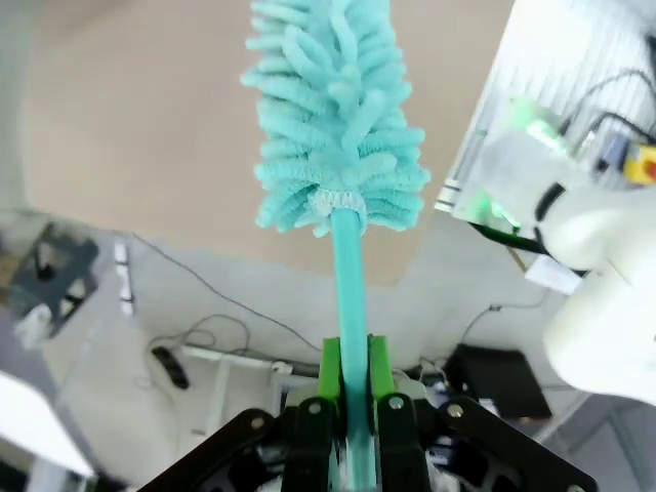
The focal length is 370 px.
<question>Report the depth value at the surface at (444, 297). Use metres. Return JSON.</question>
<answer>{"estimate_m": 1.705}</answer>
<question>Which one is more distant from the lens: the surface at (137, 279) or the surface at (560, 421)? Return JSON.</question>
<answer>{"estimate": "surface at (560, 421)"}</answer>
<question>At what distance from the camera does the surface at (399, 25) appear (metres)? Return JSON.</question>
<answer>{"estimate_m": 0.345}</answer>
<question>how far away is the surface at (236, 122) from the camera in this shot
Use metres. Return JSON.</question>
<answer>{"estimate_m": 0.402}</answer>
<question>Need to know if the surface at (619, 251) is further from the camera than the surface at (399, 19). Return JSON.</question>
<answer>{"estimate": false}</answer>
